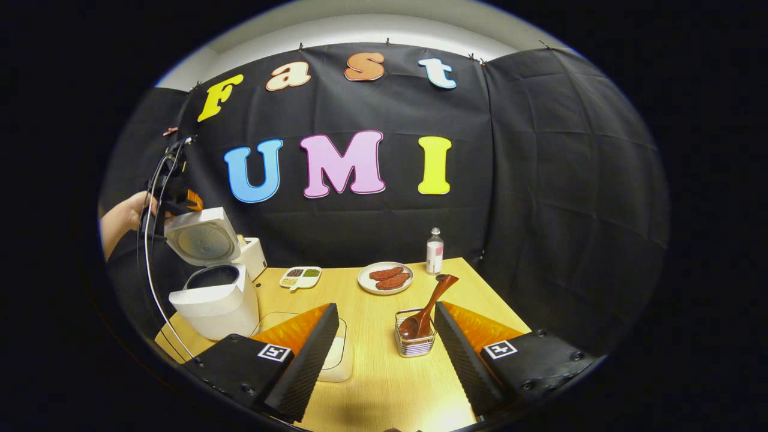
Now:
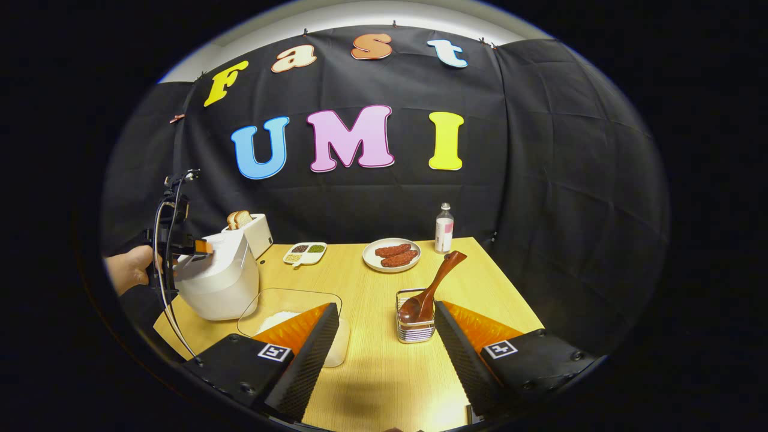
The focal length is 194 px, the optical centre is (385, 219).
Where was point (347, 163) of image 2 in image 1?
[339, 189]
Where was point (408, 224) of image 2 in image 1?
[400, 249]
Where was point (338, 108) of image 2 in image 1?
[331, 133]
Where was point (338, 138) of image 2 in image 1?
[331, 164]
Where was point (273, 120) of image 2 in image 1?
[267, 143]
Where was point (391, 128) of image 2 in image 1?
[382, 154]
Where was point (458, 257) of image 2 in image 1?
[451, 279]
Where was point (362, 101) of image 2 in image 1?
[354, 126]
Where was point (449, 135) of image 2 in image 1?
[438, 160]
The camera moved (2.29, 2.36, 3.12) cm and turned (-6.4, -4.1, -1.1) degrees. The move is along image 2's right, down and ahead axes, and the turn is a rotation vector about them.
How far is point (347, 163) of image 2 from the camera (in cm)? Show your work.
In image 1: (339, 189)
Lens distortion: too large to triangulate
Estimated depth ≈ 77.0 cm
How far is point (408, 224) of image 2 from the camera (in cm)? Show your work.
In image 1: (400, 249)
Lens distortion: small
With the camera's turn undone = (400, 249) rotated by (6.4, 4.1, 1.1) degrees = (413, 228)
Shift in x = 413 − 408 = 5 px, too small to triangulate
Estimated depth ≈ 88.5 cm
